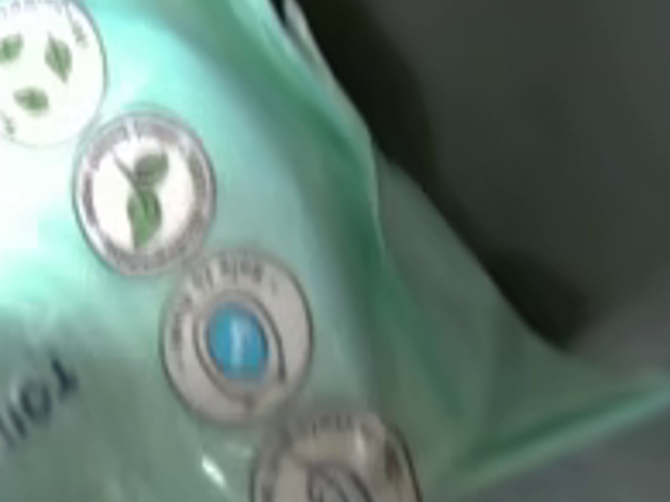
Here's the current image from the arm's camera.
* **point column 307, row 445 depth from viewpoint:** 97mm
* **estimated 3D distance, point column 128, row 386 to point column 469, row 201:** 40mm
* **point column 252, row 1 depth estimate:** 100mm
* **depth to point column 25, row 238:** 102mm
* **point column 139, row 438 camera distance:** 101mm
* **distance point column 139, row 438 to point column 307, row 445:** 16mm
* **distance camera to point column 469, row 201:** 116mm
